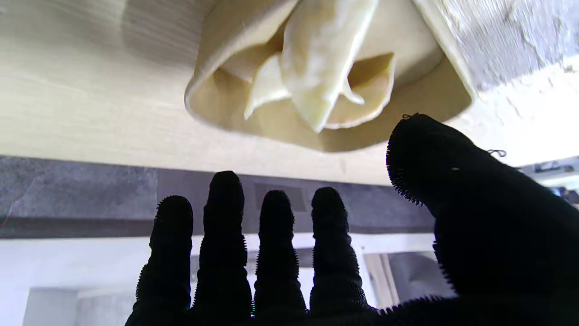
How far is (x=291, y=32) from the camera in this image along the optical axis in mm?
126

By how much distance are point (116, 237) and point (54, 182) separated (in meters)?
0.095

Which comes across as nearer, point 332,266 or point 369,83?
point 332,266

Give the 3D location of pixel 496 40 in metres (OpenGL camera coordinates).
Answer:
(0.146, 0.084, -0.164)

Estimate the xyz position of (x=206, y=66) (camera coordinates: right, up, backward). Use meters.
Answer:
(-0.031, 0.041, -0.102)

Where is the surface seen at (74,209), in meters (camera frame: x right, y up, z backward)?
(-0.240, -0.053, -0.286)

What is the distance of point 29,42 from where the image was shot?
12.9 centimetres

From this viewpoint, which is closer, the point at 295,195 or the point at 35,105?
the point at 35,105

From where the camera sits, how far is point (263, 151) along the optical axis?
0.346m

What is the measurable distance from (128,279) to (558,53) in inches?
18.26

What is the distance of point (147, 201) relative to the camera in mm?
336

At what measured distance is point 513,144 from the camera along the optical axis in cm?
43.0

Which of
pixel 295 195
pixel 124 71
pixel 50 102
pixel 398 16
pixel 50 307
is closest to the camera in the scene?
pixel 398 16

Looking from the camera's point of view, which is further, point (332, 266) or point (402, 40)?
point (402, 40)

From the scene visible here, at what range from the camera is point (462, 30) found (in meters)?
0.152

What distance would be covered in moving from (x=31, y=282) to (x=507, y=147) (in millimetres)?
710

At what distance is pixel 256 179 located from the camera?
1.498ft

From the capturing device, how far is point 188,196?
37.2 centimetres

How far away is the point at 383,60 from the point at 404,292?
704mm

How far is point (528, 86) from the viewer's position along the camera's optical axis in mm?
232

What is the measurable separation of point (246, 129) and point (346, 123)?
0.071m

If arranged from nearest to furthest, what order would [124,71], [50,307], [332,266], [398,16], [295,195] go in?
1. [332,266]
2. [398,16]
3. [124,71]
4. [50,307]
5. [295,195]

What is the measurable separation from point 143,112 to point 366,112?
0.591 feet
